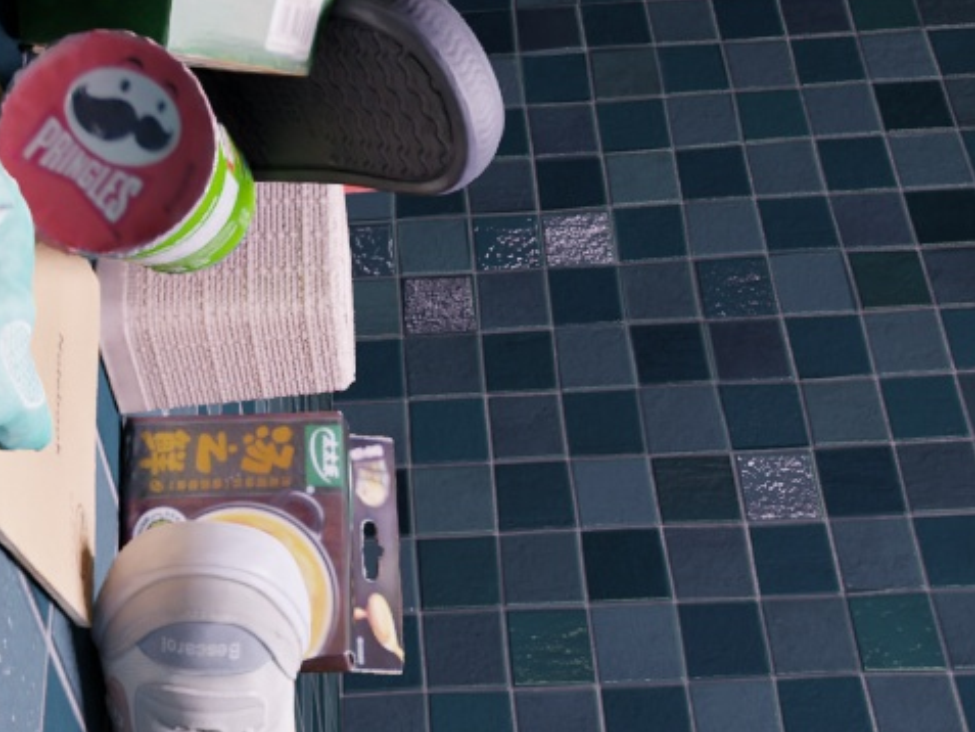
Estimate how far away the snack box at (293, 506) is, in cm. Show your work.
Edge pixels: (123, 542), (400, 542)
Real span ≈ 12.8 cm
Span in pixels = 400 - 123 = 277 px
Focal length ≈ 1880 px
Depth = focal length × real span / span in pixels = 1880 × 12.8 / 277 = 86.9 cm
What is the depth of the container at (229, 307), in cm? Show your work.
Edge pixels: (100, 298), (353, 298)
Real span ≈ 11.7 cm
Span in pixels = 353 - 100 = 253 px
Depth = focal length × real span / span in pixels = 1880 × 11.7 / 253 = 86.9 cm
